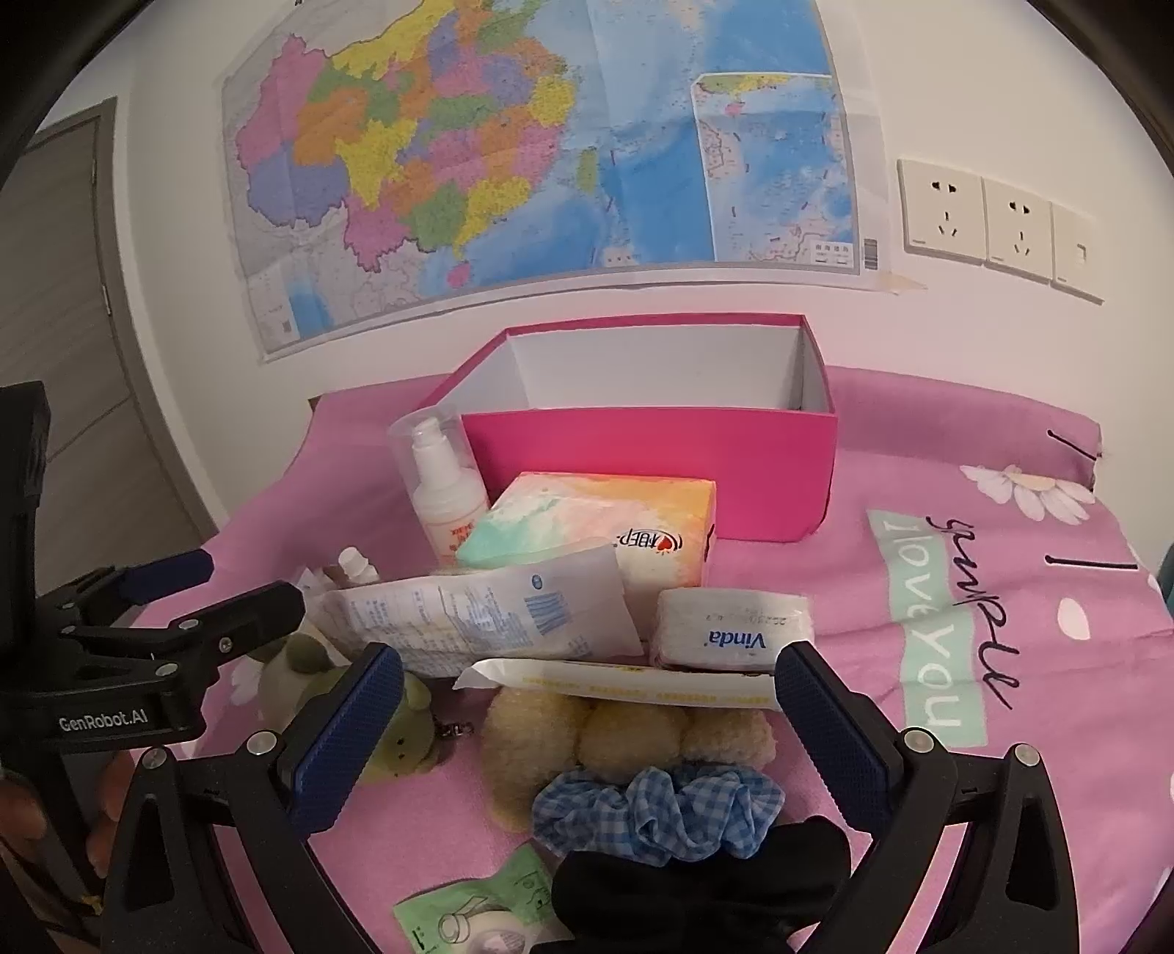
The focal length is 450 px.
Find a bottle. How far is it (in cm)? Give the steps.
Position in the image: (450, 498)
Edges: (412, 503), (479, 472)
Size in the image = sqrt((479 - 412)**2 + (503 - 472)**2) = 74 px
Real size ~ 4.3 cm
Depth = focal length * real size / size in the image = 450 * 4.3 / 74 = 26.1 cm
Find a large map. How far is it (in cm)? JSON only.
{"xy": [422, 153], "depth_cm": 35.0}
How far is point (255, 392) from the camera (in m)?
0.70
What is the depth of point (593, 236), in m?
0.37
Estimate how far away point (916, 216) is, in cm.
24.3
